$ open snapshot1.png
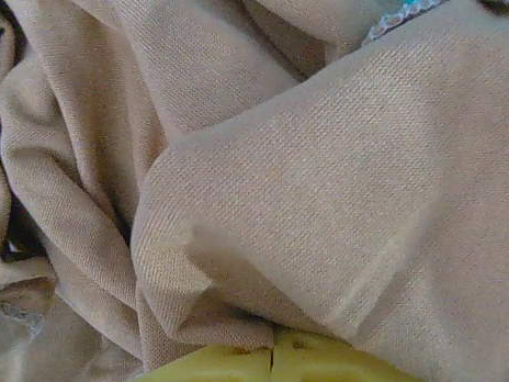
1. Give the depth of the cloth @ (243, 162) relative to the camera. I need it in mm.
62 millimetres
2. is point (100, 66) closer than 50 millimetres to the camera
no
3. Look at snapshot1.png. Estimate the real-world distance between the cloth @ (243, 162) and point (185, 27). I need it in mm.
32 millimetres
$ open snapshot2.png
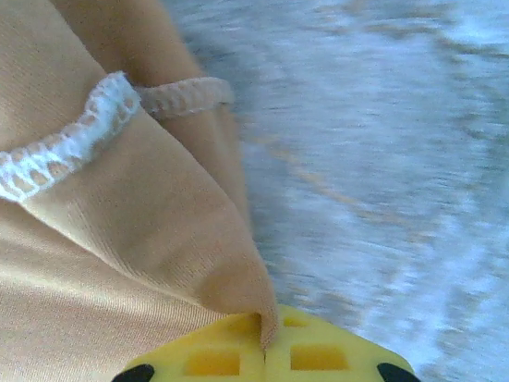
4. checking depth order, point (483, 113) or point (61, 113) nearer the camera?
point (61, 113)
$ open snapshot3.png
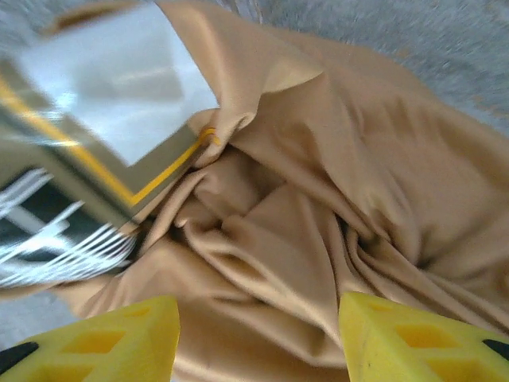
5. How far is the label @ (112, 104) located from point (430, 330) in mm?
108 millimetres
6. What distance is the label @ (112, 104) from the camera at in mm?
99 millimetres
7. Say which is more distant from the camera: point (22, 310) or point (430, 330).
point (22, 310)
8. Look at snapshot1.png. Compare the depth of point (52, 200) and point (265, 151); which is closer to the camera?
point (265, 151)
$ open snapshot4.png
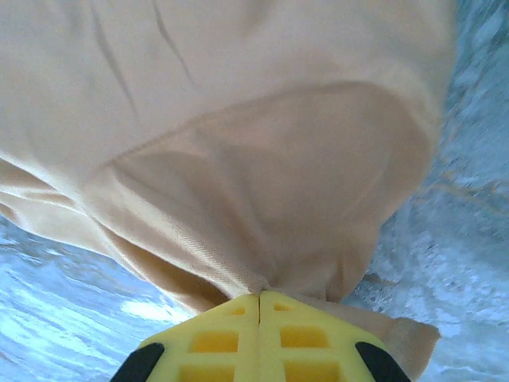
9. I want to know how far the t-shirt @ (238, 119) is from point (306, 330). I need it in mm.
106 millimetres
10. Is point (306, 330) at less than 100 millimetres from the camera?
yes
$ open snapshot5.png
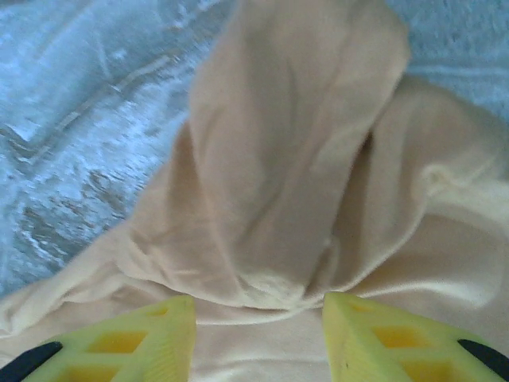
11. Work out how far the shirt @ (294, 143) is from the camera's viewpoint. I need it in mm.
116 millimetres
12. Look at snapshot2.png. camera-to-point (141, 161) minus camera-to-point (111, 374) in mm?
-37 millimetres
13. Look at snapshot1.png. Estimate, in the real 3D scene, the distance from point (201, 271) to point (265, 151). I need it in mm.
24 millimetres
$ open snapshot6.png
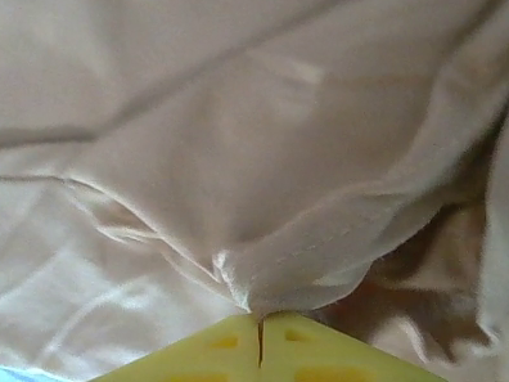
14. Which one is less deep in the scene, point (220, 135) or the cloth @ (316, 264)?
the cloth @ (316, 264)
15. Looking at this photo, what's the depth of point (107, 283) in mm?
161 millimetres
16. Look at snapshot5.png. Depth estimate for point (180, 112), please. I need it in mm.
148 millimetres
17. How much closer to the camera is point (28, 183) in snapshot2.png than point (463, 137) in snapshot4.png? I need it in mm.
80 millimetres
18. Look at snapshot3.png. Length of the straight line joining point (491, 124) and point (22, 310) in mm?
358 millimetres
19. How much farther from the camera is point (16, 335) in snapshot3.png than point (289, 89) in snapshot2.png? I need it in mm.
157 millimetres
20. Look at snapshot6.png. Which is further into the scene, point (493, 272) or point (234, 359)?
point (493, 272)
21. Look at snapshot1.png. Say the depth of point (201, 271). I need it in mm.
71 millimetres
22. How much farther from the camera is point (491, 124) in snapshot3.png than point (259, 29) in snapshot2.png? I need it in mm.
68 millimetres
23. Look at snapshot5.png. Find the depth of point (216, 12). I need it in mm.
135 millimetres
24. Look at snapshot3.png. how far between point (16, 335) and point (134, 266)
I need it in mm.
206 millimetres
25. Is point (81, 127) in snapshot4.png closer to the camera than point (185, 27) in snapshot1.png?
no
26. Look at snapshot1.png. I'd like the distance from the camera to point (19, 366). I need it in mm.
128 millimetres
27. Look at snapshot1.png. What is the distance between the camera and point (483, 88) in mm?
60 millimetres
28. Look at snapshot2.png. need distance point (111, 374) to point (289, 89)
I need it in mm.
103 millimetres
